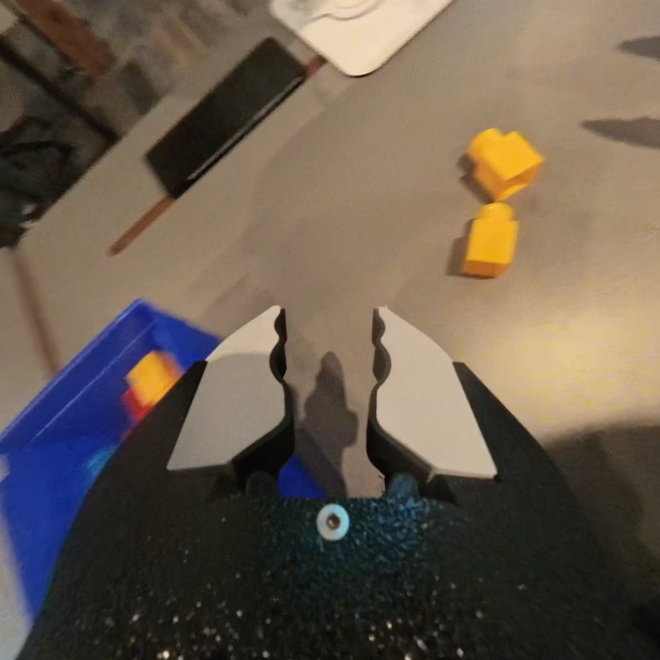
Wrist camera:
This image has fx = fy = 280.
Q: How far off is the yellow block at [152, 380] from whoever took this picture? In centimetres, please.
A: 25.8 centimetres
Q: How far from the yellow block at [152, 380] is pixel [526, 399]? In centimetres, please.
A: 33.1 centimetres
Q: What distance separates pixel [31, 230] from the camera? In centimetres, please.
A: 46.3 centimetres
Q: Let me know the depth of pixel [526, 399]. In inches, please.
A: 9.1 inches
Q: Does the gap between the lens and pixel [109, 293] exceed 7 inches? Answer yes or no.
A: Yes
